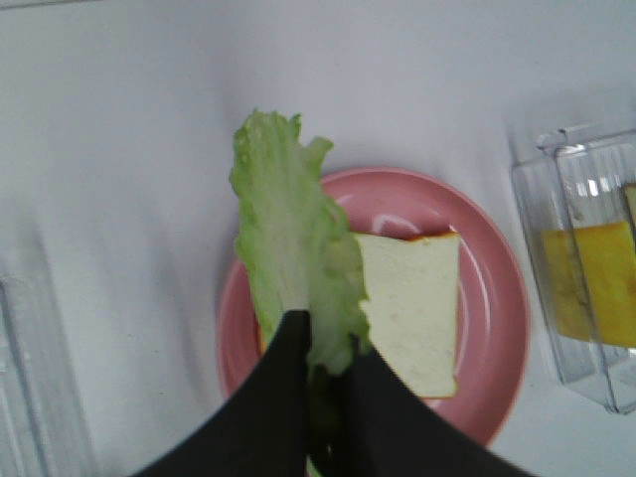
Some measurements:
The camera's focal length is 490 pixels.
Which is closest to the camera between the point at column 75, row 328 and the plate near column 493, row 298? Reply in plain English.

Of the point at column 75, row 328 and the plate near column 493, row 298, the shallower in depth is the point at column 75, row 328.

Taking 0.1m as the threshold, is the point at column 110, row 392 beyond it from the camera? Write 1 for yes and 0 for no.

1

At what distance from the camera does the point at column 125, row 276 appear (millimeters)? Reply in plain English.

The estimated depth of the point at column 125, row 276 from the camera is 291mm.

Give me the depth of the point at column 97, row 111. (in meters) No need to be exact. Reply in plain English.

The point at column 97, row 111 appears at a camera distance of 0.29m.

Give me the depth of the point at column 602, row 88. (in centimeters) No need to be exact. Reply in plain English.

From the lens, the point at column 602, row 88 is about 40cm away.

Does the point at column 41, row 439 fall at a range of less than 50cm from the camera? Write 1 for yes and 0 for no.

1

